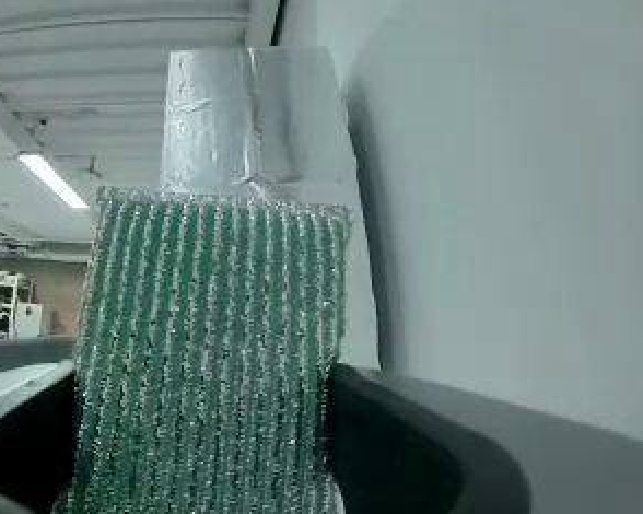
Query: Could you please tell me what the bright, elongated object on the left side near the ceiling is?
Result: It is a ceiling light fixture that is switched on.
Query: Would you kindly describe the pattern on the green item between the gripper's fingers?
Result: Silvery, sparkly stripes
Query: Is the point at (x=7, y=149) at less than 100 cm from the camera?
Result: Nope
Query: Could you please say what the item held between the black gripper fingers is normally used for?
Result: It is normally used for scrubbing dishes and other surfaces clean.
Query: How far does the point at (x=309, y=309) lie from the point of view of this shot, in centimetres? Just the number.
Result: 10.9
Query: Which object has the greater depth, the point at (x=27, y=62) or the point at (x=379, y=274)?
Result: point at (x=27, y=62)
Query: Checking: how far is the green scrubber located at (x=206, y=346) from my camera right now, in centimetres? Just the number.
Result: 9.5
